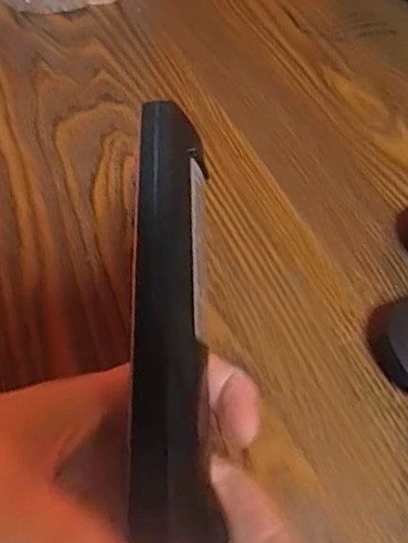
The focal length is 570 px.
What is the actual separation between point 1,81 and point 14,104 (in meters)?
0.03

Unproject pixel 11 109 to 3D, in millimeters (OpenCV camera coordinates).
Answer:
(-123, -102, 344)

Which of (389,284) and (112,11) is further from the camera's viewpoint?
(112,11)

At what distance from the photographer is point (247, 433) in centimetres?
18.4

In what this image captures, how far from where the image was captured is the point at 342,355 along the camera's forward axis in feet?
0.98

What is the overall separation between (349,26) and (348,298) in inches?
10.28

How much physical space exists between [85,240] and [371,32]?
0.31m

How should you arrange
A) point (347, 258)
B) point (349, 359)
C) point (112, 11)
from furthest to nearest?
point (112, 11), point (347, 258), point (349, 359)

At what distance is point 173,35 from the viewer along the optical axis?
41.1cm

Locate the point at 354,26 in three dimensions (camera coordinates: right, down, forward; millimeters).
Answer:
(124, -200, 462)

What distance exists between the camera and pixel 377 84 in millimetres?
420

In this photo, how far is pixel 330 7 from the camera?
476mm

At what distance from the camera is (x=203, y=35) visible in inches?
16.32

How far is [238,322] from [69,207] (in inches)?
4.30

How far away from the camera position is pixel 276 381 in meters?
0.28

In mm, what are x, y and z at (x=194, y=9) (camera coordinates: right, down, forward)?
(-6, -207, 431)

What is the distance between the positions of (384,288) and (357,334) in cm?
3.4

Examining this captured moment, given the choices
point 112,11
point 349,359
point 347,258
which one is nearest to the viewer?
point 349,359

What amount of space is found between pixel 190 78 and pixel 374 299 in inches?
7.32

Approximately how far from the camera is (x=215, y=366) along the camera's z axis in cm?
19.7

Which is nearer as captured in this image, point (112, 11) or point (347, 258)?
point (347, 258)

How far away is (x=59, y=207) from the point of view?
31.3cm
